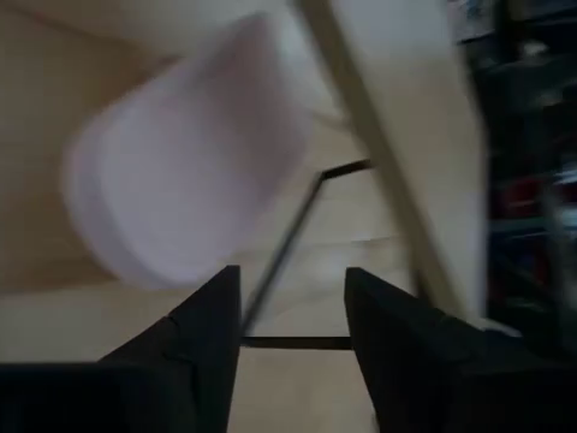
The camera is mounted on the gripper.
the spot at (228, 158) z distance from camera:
19 cm
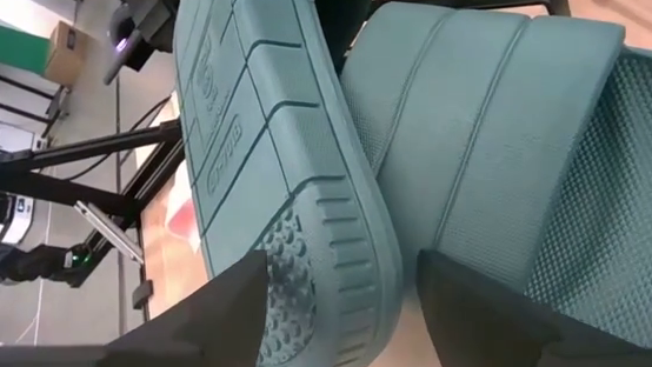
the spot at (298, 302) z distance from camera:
11 cm
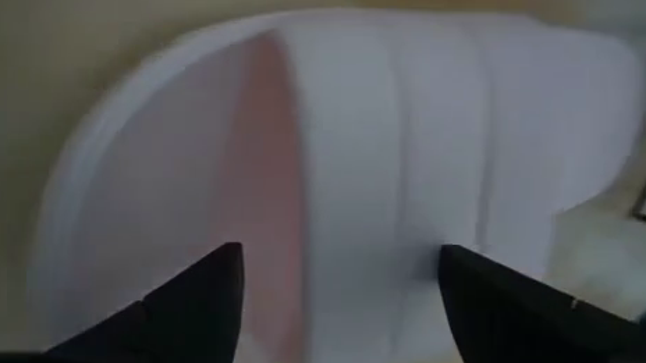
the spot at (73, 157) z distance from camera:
11 cm
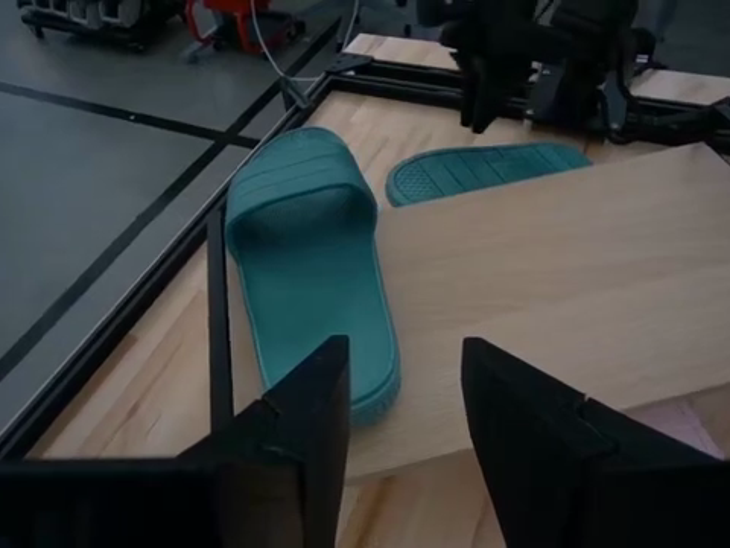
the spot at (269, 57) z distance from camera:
275 cm
